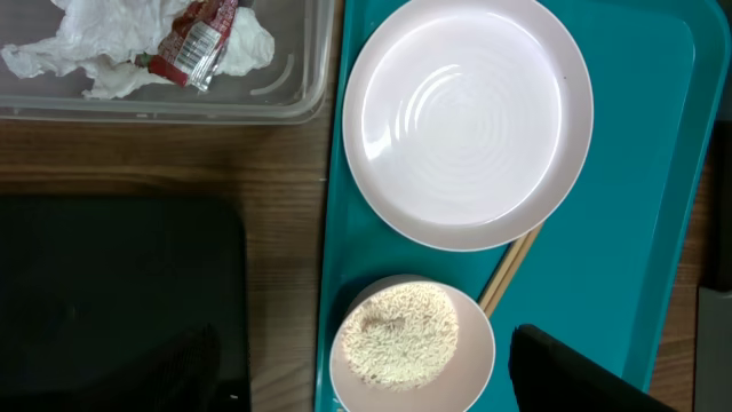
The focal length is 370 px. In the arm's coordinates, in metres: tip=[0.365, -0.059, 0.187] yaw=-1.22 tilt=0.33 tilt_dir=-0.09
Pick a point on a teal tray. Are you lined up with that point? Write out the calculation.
Teal tray: at (593, 282)
Going straight down, the gripper lands at: (330, 213)
Offset right in the picture ≈ 0.231 m
Offset up in the picture ≈ -0.065 m
Picture right, in the arm's axes = (cos(yaw), sin(yaw)) = (cos(-1.22), sin(-1.22)) = (0.344, -0.939)
Picture up, in the arm's axes = (-sin(yaw), cos(yaw)) = (0.939, 0.344)
Move = offset right × picture right + offset up × picture up = 0.231 × (0.344, -0.939) + (-0.065) × (0.939, 0.344) = (0.018, -0.239) m
New position = tip + move = (0.365, -0.059) + (0.018, -0.239) = (0.383, -0.298) m
Length of the move = √(0.018² + (-0.239)²) = 0.240 m
Lined up (within 0.02 m)? 0.240 ≥ 0.02, so no
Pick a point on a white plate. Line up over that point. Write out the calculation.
White plate: at (469, 103)
Going straight down, the gripper lands at: (330, 213)
Offset right in the picture ≈ 0.103 m
Offset up in the picture ≈ 0.081 m
Picture right, in the arm's axes = (cos(yaw), sin(yaw)) = (cos(-1.22), sin(-1.22)) = (0.344, -0.939)
Picture up, in the arm's axes = (-sin(yaw), cos(yaw)) = (0.939, 0.344)
Move = offset right × picture right + offset up × picture up = 0.103 × (0.344, -0.939) + 0.081 × (0.939, 0.344) = (0.111, -0.069) m
New position = tip + move = (0.365, -0.059) + (0.111, -0.069) = (0.476, -0.128) m
Length of the move = √(0.111² + (-0.069)²) = 0.131 m
Lined up before moving (within 0.02 m)? 0.131 ≥ 0.02, so no
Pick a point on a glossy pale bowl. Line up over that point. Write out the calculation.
Glossy pale bowl: at (451, 394)
Going straight down, the gripper lands at: (330, 213)
Offset right in the picture ≈ 0.092 m
Offset up in the picture ≈ -0.140 m
Picture right, in the arm's axes = (cos(yaw), sin(yaw)) = (cos(-1.22), sin(-1.22)) = (0.344, -0.939)
Picture up, in the arm's axes = (-sin(yaw), cos(yaw)) = (0.939, 0.344)
Move = offset right × picture right + offset up × picture up = 0.092 × (0.344, -0.939) + (-0.140) × (0.939, 0.344) = (-0.100, -0.135) m
New position = tip + move = (0.365, -0.059) + (-0.100, -0.135) = (0.265, -0.194) m
Length of the move = √((-0.100)² + (-0.135)²) = 0.168 m
Lined up before moving (within 0.02 m)? 0.168 ≥ 0.02, so no
